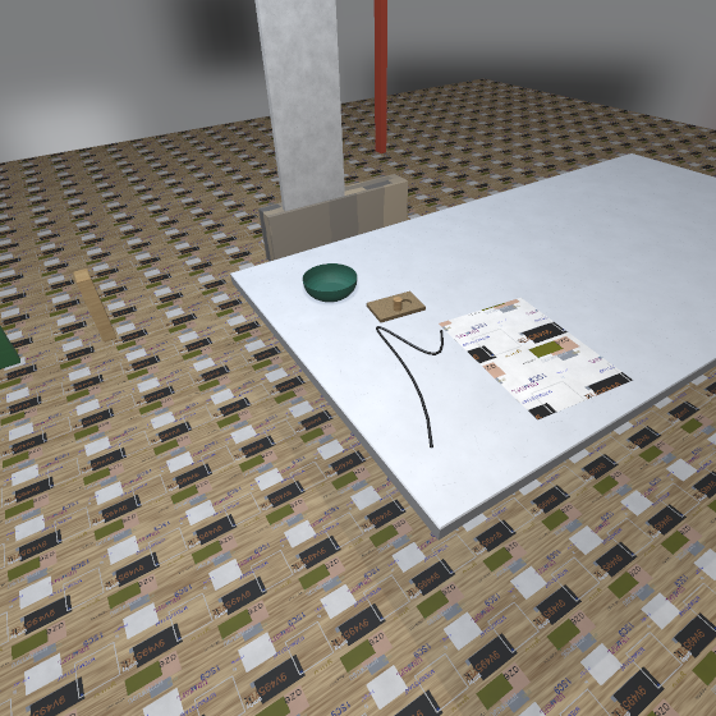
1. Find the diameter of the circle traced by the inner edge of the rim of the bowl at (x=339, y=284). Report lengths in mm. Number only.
117
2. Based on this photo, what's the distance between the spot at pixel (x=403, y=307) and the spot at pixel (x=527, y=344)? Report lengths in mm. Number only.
259
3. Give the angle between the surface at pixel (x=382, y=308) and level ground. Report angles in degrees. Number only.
1
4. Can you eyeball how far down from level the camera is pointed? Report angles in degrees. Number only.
40
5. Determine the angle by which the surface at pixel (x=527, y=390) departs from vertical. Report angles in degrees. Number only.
90
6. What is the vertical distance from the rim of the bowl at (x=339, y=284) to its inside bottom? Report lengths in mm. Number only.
39
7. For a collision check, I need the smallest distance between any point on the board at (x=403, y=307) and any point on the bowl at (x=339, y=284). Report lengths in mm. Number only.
39
